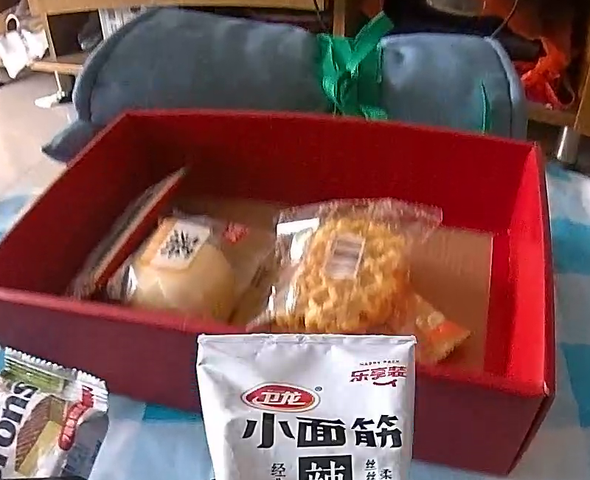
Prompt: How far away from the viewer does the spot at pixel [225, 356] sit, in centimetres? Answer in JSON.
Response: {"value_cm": 15.7}

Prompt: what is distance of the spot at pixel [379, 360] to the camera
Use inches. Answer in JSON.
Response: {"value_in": 6.1}

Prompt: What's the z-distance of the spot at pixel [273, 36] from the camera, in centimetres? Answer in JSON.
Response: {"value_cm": 46.3}

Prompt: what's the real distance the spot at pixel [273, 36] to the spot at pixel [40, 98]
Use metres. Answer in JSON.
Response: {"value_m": 1.056}

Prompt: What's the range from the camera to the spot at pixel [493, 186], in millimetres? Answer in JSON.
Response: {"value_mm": 327}

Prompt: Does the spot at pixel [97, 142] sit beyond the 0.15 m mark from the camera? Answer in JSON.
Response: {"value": true}

